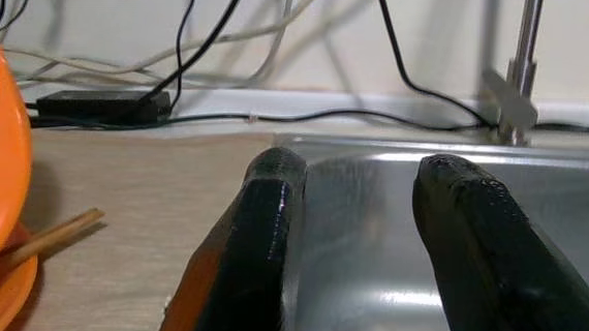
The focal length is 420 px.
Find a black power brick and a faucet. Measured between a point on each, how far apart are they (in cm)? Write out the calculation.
Black power brick: at (109, 108), depth ≈ 46.4 cm
Faucet: at (518, 118), depth ≈ 41.0 cm
Difference across the image ≈ 43.5 cm
Depth difference = 46.4 - 41.0 = 5.4 cm
Distance = sqrt(difference across the image^2 + depth difference^2) = sqrt(43.5^2 + 5.4^2) = 43.8 cm
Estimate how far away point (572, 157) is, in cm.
41.3
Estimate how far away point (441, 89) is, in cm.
50.3
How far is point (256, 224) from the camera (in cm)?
6.6
